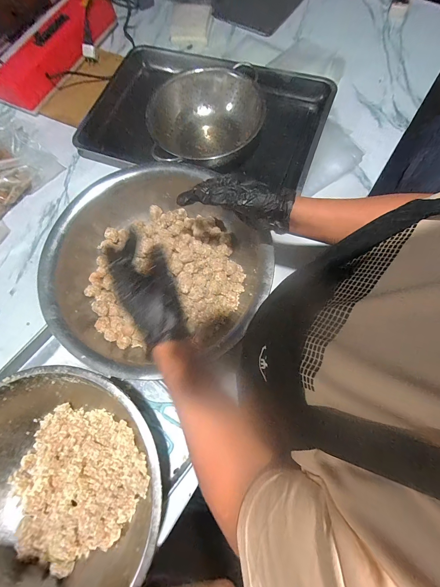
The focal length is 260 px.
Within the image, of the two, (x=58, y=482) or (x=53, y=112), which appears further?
(x=53, y=112)

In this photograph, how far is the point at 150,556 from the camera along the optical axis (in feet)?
1.091

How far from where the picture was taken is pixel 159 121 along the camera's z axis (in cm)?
62.4

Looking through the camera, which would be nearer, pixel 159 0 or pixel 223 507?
pixel 223 507

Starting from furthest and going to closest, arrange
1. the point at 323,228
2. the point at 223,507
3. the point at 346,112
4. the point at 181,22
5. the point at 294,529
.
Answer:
the point at 181,22
the point at 346,112
the point at 323,228
the point at 223,507
the point at 294,529

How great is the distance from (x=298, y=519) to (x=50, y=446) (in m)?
0.463

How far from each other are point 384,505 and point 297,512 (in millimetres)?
71

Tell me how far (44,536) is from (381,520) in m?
0.555

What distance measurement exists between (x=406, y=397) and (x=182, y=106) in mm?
756

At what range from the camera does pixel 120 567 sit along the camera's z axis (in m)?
0.371

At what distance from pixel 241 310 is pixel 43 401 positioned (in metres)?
0.403

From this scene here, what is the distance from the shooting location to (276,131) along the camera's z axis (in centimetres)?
64.9

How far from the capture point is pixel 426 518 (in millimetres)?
108

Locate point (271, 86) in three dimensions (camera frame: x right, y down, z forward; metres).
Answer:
(0.133, -0.536, 0.671)

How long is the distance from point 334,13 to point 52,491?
128.7 cm

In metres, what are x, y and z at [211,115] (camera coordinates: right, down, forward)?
(-0.023, -0.462, 0.675)

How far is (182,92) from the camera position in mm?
632

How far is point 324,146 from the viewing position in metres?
0.617

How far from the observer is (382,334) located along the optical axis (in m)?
0.165

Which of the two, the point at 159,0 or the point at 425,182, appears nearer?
the point at 425,182

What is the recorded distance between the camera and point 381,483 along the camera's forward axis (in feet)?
0.418

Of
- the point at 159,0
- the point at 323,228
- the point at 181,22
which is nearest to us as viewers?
the point at 323,228

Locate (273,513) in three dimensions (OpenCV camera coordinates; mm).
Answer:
(39, 160, 188)
